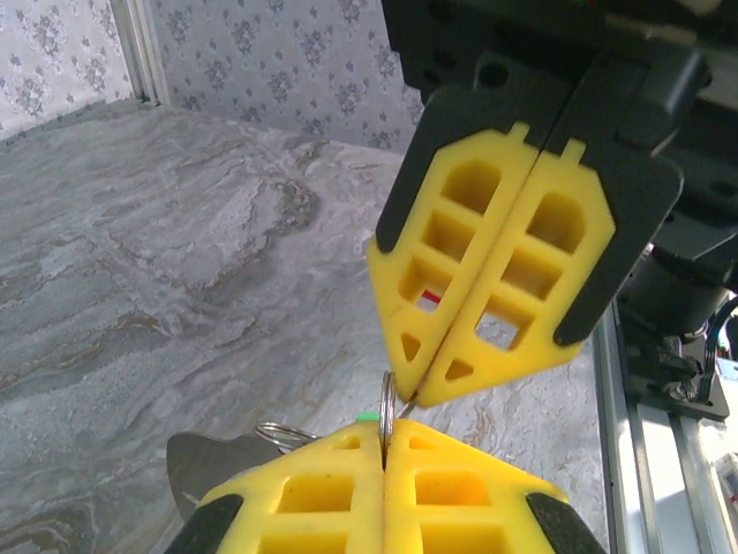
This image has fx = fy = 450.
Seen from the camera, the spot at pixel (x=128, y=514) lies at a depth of 9.8 inches.
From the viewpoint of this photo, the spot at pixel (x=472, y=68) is 4.3 inches away.
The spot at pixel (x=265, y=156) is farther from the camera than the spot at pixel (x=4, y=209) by 5.2 inches.
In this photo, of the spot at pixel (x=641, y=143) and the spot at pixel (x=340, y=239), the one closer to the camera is the spot at pixel (x=641, y=143).
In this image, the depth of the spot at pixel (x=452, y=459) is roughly 2.9 inches.
